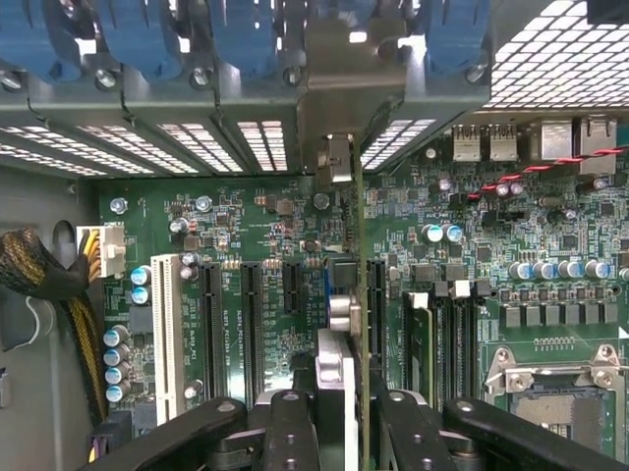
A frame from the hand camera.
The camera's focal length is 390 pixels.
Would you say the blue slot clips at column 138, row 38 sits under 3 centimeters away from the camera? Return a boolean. False
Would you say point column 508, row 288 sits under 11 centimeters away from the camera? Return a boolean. False
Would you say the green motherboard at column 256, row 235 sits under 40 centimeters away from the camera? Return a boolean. True
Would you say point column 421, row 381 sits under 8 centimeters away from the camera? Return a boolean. False
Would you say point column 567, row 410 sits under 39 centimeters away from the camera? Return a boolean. True
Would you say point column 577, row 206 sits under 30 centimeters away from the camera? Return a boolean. True
